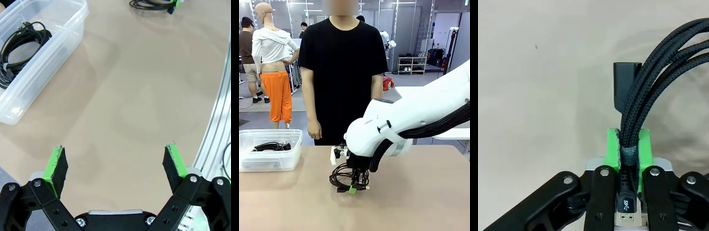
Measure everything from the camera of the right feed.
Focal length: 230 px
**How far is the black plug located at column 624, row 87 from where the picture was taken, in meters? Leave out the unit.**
0.144

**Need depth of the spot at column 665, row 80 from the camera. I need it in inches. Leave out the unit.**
5.0

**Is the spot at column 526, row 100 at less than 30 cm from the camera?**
yes

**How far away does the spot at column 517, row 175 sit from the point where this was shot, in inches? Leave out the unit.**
8.6

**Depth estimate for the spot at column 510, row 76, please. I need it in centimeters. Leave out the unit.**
19.4

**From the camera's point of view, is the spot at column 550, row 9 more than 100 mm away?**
yes

